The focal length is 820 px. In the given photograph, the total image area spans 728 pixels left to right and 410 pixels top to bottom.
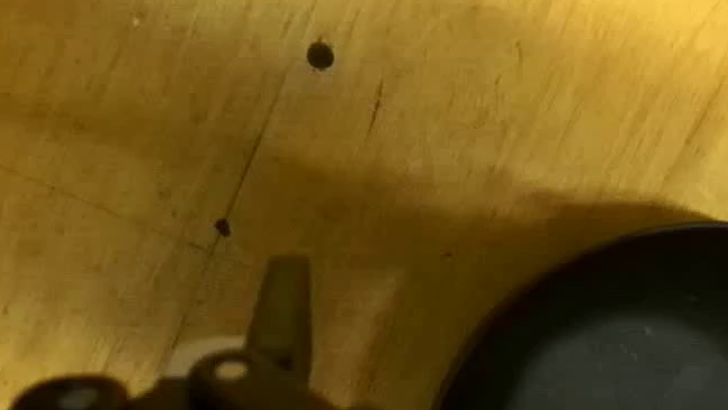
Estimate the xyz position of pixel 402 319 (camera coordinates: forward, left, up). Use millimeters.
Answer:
(312, -15, -44)

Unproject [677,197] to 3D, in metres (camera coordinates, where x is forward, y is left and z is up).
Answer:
(0.312, -0.120, 0.003)

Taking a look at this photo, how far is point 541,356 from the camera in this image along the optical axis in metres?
0.308

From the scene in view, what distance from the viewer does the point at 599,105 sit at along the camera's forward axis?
0.309 m

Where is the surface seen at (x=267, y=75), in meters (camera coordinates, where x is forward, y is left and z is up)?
(0.307, 0.035, 0.047)

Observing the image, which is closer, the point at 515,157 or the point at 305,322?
the point at 305,322

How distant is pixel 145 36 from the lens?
30.5 centimetres

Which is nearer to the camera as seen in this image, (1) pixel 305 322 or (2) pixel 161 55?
(1) pixel 305 322

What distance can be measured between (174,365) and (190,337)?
0.064 ft

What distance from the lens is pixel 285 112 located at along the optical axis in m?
0.307

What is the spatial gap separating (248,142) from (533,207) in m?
0.110

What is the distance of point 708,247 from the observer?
266 mm

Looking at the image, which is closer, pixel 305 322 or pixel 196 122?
pixel 305 322

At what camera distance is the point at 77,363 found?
31.1cm

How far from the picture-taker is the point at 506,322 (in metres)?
0.286

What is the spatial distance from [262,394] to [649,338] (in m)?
0.241

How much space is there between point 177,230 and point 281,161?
0.047 meters

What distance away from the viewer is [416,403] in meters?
0.314

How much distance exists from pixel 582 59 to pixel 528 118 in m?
0.030

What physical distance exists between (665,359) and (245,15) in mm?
206

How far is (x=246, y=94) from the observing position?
1.007ft
